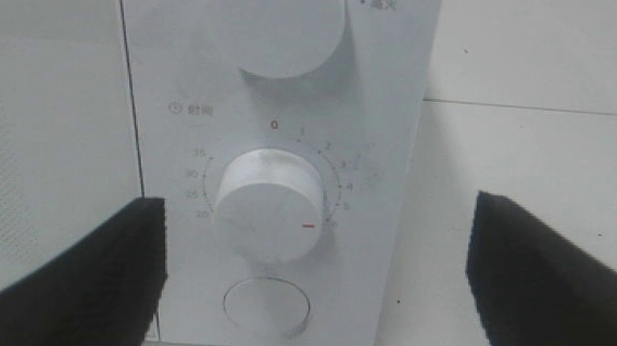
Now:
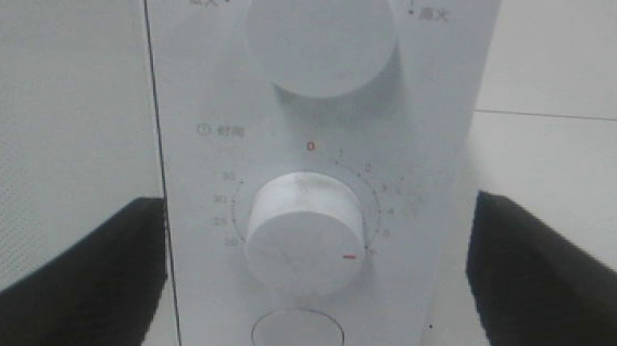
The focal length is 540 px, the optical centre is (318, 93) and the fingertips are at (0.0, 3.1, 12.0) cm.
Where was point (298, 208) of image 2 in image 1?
[260, 180]
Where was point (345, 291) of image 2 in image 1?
[308, 259]
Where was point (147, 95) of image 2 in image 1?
[122, 77]
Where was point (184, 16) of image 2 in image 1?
[155, 3]
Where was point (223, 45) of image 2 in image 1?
[191, 29]
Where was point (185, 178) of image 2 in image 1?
[159, 154]
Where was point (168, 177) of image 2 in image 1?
[143, 152]
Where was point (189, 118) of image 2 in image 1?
[162, 98]
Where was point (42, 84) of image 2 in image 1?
[28, 69]
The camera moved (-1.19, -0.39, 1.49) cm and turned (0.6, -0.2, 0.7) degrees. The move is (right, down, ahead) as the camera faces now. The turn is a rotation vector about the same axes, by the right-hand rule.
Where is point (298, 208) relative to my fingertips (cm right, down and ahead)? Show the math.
In image 1: (260, 180)
Lens distortion: small
Without the rotation = (260, 180) rotated by (-0.6, 0.2, -0.7) degrees = (263, 186)
Disparity in x = 263 - 298 = -35 px
Pixels from centre = 263 - 318 = -55 px
Depth = (focal length · move right - pixels from centre · move ahead) / disparity = (540 · (-1.19) - (-55) · 1.49) / (-35) = (-642.6 - (-81.95)) / (-35) = -560.65 / (-35) = 16.0 cm
Right of the camera = (x - centre x) · depth / focal length = (298 - 318) · 16.0 / 540 = -0.6 cm
Down from the camera = (y - centre y) · depth / focal length = (208 - 93) · 16.0 / 540 = 3.4 cm
Offset = (right, down, depth) - fingertips = (-0.6, 3.4, 16.0) - (0.0, 3.1, 12.0) = (-0.6, 0.3, 4.0) cm
Between the fingers? no
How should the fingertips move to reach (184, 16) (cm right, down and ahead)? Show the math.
In image 1: (155, 3)
Lens distortion: small
Without the rotation = (155, 3) rotated by (-0.6, 0.2, -0.7) degrees = (156, 11)
Disparity in x = 156 - 184 = -28 px
Pixels from centre = 156 - 318 = -162 px
Depth = (focal length · move right - pixels from centre · move ahead) / disparity = (540 · (-1.19) - (-162) · 1.49) / (-28) = (-642.6 - (-241.38)) / (-28) = -401.22 / (-28) = 14.3 cm
Right of the camera = (x - centre x) · depth / focal length = (184 - 318) · 14.3 / 540 = -3.5 cm
Down from the camera = (y - centre y) · depth / focal length = (16 - 93) · 14.3 / 540 = -2.0 cm
Offset = (right, down, depth) - fingertips = (-3.5, -2.0, 14.3) - (0.0, 3.1, 12.0) = (-3.5, -5.1, 2.3) cm
Between the fingers? no
